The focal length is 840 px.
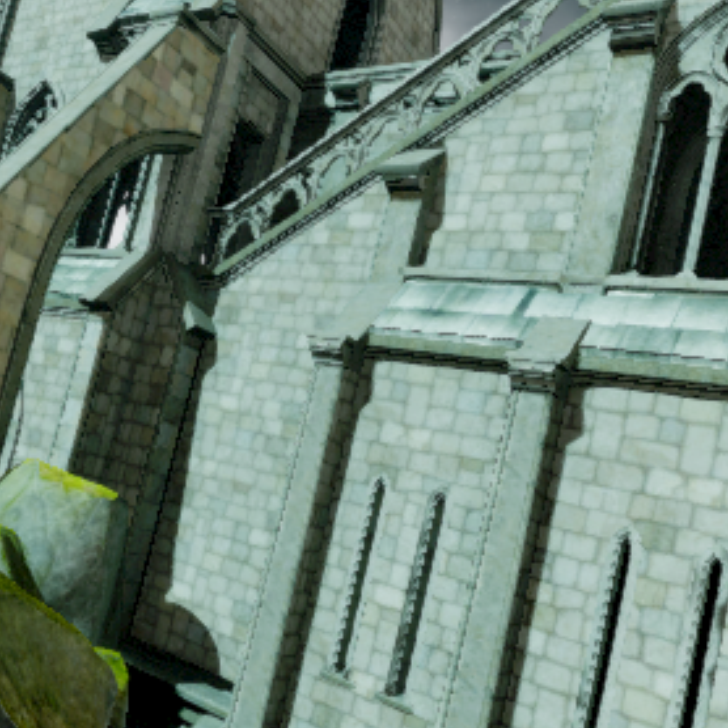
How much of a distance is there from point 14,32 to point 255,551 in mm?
15565

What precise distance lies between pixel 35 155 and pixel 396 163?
19.8 feet

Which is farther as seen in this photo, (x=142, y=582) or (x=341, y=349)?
(x=142, y=582)

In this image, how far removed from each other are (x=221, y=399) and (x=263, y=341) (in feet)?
4.51

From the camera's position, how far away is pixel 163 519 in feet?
51.8

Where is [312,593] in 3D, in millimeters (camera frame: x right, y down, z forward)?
(-848, 3543, 12948)

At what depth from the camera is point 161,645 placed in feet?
49.5

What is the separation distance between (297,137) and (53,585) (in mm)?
12253

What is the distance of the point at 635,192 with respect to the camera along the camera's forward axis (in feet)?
44.2

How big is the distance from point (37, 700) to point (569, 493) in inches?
295

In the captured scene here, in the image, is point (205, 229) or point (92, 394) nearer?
point (92, 394)

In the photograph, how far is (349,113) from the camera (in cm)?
1916

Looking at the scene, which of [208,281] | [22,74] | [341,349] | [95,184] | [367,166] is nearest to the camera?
[341,349]

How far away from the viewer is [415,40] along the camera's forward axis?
24.9 m

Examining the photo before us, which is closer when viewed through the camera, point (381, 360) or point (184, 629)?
point (381, 360)

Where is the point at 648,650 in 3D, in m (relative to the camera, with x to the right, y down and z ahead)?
(3.28, 3.46, 10.91)

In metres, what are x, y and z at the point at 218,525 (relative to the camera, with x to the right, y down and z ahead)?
(-2.73, 2.99, 15.20)

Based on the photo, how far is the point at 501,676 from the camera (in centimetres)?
1112

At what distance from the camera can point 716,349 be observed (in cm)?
1140

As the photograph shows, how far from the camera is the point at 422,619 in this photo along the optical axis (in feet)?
39.8

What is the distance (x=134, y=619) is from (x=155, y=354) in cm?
515

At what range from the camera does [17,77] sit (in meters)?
20.6

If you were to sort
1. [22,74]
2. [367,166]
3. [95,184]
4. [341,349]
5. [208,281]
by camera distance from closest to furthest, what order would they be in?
[341,349] < [95,184] < [367,166] < [208,281] < [22,74]
